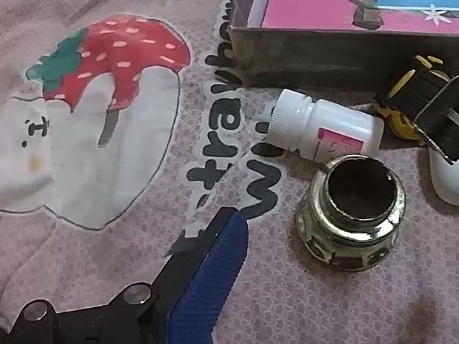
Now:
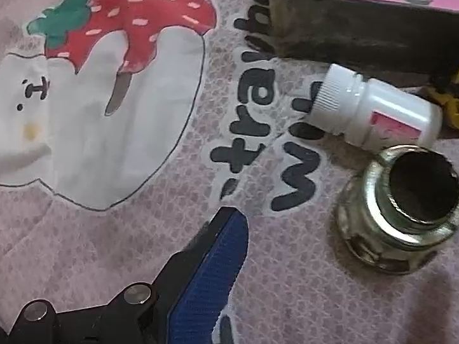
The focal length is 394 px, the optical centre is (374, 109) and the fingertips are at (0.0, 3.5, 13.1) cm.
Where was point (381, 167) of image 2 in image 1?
[325, 174]
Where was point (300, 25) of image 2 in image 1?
[259, 58]
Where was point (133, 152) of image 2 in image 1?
[122, 176]
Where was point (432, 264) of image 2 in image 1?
[385, 261]
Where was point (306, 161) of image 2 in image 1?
[268, 175]
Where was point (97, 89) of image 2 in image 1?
[90, 125]
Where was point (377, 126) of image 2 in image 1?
[324, 140]
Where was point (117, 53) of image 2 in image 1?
[106, 93]
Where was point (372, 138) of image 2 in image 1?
[321, 152]
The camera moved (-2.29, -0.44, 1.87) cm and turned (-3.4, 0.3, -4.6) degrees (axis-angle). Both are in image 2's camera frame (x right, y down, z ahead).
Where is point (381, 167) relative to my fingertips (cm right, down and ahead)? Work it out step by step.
In image 1: (325, 174)
Lens distortion: small
Without the rotation = (325, 174) rotated by (3.4, -0.3, 4.6) degrees = (319, 146)
Parallax in x = 319 − 381 = -62 px
Pixels from centre = 319 − 374 = -55 px
Depth = (focal length × move right − pixels from centre × move ahead) / parallax = (394 × (-2.29) − (-55) × 1.87) / (-62) = (-902.26 − (-102.85)) / (-62) = -799.41 / (-62) = 12.9 cm
Right of the camera = (x − centre x) × depth / focal length = (381 − 374) × 12.9 / 394 = 0.2 cm
Down from the camera = (y − centre y) × depth / focal length = (167 − 109) × 12.9 / 394 = 1.9 cm
Offset = (right, down, depth) − fingertips = (0.2, 1.9, 12.9) − (0.0, 3.5, 13.1) = (0.2, -1.6, -0.2) cm
Between the fingers? maybe
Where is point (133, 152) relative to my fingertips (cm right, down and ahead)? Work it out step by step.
In image 1: (122, 176)
Lens distortion: too large to triangulate
Depth by eye ≈ 13.9 cm
Right of the camera ≈ -9.9 cm
Down from the camera ≈ 1.8 cm
Offset = (right, down, depth) − fingertips = (-9.9, 1.8, 13.9) − (0.0, 3.5, 13.1) = (-9.9, -1.7, 0.8) cm
Between the fingers? no
